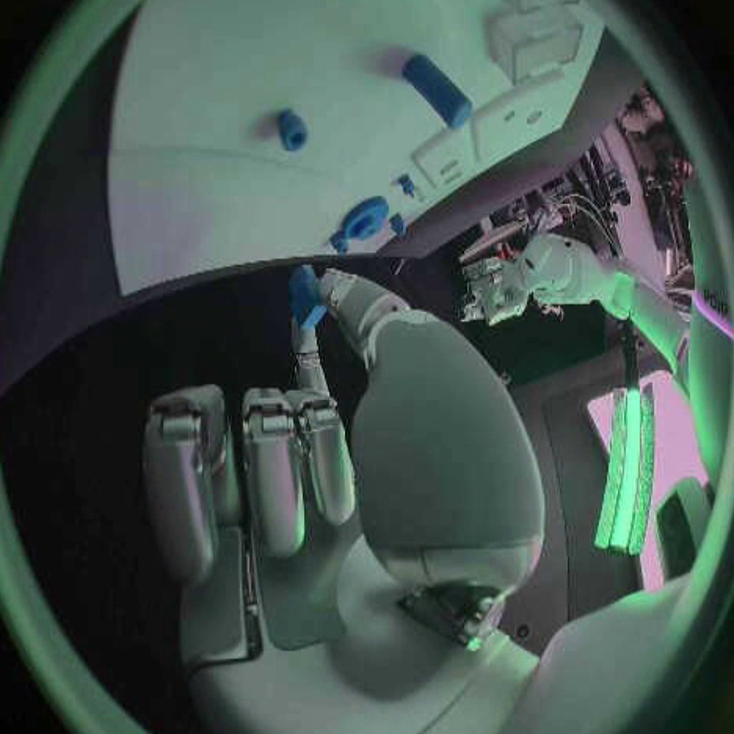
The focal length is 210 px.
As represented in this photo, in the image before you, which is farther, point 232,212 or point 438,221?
point 438,221

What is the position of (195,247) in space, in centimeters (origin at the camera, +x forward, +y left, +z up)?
(11.6, 12.7, 7.2)

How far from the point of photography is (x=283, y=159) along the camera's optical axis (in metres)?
0.096

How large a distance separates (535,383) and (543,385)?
4.27 inches

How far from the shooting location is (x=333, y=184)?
6.05 inches

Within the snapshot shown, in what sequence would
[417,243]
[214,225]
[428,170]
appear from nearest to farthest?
[214,225]
[428,170]
[417,243]

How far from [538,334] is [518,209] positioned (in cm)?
152.2

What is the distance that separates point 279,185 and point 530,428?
2.876 meters

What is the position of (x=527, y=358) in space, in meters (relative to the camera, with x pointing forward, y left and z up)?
(2.267, -2.066, 0.088)

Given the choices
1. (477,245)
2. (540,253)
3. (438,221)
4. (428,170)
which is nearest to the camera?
(428,170)

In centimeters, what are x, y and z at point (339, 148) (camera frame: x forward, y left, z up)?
(11.7, 1.8, 12.3)

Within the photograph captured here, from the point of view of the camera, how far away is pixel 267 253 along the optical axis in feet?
0.638

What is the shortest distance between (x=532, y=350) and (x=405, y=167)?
2897mm

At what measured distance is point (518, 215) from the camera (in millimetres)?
1169

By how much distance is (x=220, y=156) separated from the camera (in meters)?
0.072

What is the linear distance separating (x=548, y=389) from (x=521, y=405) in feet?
1.286

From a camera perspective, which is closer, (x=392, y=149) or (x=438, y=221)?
(x=392, y=149)

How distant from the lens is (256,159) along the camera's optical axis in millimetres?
89

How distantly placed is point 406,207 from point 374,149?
0.509 ft

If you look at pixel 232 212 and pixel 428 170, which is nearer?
pixel 232 212

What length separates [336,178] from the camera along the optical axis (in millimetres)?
148

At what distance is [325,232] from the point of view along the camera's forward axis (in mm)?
228

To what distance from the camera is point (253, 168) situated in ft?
0.311
